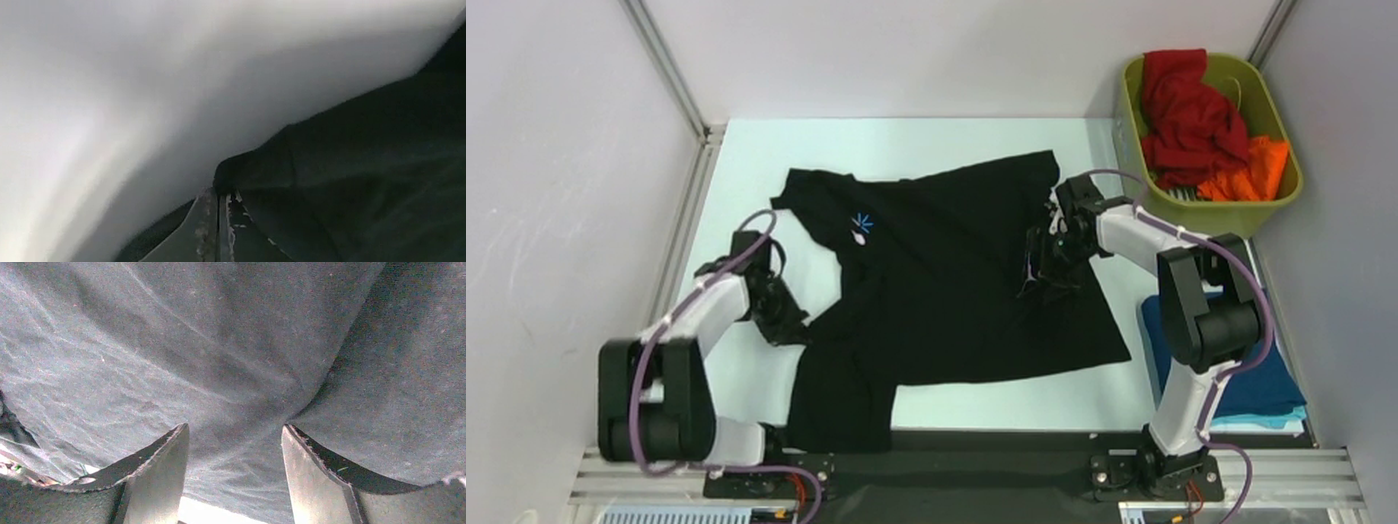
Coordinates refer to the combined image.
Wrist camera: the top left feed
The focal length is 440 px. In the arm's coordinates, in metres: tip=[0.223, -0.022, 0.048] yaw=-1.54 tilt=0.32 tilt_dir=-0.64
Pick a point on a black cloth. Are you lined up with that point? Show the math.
Black cloth: at (401, 177)
Going straight down, the gripper lands at: (200, 138)
Gap right in the picture ≈ 0.093 m
Gap up in the picture ≈ -0.033 m
Picture right, in the arm's axes = (cos(yaw), sin(yaw)) = (cos(-1.54), sin(-1.54)) = (0.031, -1.000)
Picture up, in the arm's axes = (-sin(yaw), cos(yaw)) = (1.000, 0.031)
Move = gap right × picture right + gap up × picture up = 0.093 × (0.031, -1.000) + (-0.033) × (1.000, 0.031) = (-0.030, -0.094) m
Goal = tip + move = (0.223, -0.022) + (-0.030, -0.094) = (0.193, -0.116) m
Distance to move = √((-0.030)² + (-0.094)²) = 0.099 m
Lined up (within 0.02 m)? 0.099 ≥ 0.02, so no
